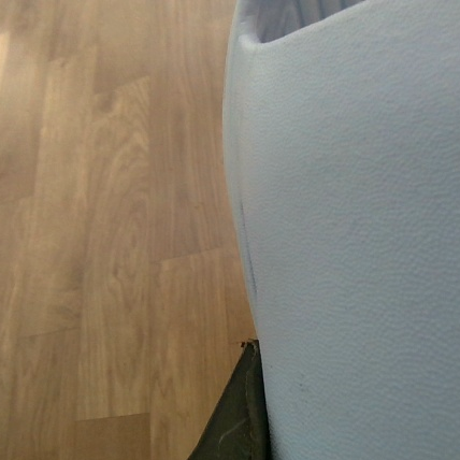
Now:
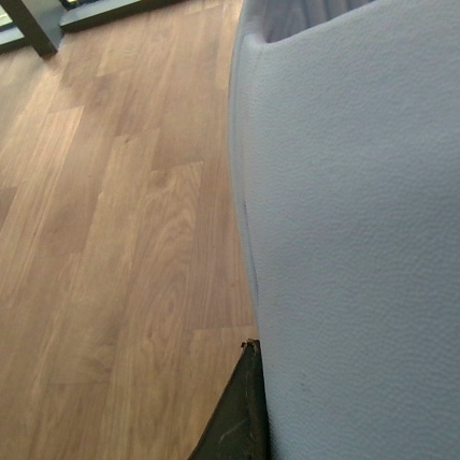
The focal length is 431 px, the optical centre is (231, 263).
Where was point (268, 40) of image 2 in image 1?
moved
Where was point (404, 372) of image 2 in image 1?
moved
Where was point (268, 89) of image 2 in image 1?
moved
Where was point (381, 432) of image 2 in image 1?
moved
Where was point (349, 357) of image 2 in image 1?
moved
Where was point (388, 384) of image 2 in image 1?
moved
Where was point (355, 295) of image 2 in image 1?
moved
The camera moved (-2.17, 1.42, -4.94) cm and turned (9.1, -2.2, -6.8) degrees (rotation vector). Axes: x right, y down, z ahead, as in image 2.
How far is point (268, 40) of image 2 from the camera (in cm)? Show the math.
In image 1: it moved, so can't triangulate
Depth ≈ 8.7 cm
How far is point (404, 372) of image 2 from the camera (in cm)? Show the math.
In image 1: it moved, so can't triangulate
Depth ≈ 6.2 cm
